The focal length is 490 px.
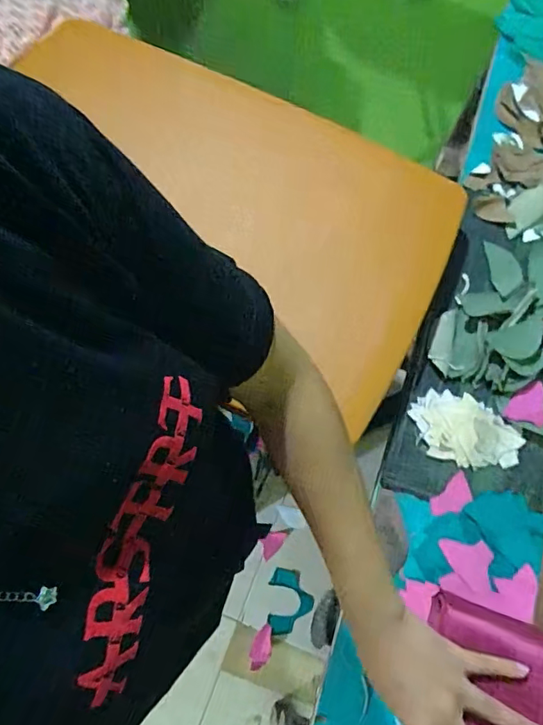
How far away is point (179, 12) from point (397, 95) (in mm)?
656

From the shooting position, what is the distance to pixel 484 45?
1219mm

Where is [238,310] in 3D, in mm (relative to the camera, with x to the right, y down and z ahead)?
(-22, -33, 320)

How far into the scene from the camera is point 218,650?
1208 mm

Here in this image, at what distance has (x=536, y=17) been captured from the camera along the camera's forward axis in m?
1.015

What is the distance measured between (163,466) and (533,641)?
379 millimetres

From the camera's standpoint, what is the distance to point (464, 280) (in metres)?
0.824

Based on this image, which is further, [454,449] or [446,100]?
[446,100]

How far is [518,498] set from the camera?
715 mm

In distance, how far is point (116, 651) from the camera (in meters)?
0.225

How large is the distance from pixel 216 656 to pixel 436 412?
0.891 meters

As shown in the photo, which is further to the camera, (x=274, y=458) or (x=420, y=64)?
(x=420, y=64)

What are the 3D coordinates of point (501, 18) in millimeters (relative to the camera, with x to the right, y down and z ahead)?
(462, -691, 1032)

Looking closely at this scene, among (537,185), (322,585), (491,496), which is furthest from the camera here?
(322,585)

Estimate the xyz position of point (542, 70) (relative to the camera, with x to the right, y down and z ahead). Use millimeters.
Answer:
(511, -550, 965)

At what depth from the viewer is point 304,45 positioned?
138.8 cm

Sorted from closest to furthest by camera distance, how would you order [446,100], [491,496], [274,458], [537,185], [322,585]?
1. [274,458]
2. [491,496]
3. [537,185]
4. [322,585]
5. [446,100]

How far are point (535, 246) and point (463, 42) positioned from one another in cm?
69.4

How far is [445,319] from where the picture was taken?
0.780 meters

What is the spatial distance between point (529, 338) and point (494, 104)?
46.1 cm

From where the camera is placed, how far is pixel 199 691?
1168mm

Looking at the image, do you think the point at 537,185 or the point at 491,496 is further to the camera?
the point at 537,185

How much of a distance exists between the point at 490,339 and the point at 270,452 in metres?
0.503
